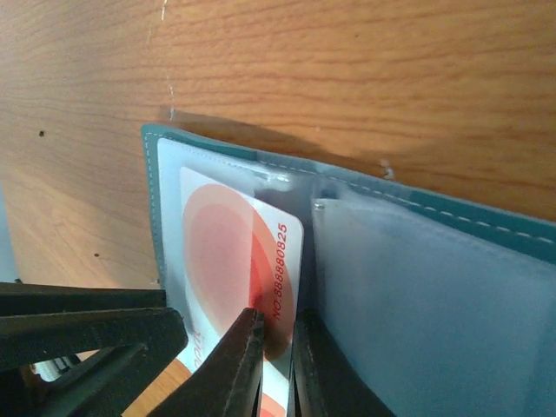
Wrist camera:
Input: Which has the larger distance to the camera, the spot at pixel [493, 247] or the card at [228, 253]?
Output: The card at [228, 253].
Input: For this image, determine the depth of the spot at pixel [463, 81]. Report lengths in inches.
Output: 2.4 in.
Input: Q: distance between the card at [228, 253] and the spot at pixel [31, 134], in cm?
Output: 24.9 cm.
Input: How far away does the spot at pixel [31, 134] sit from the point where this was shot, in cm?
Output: 26.2 cm.
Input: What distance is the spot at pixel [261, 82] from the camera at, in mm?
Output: 94 mm.
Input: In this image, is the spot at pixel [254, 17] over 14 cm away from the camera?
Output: Nope.
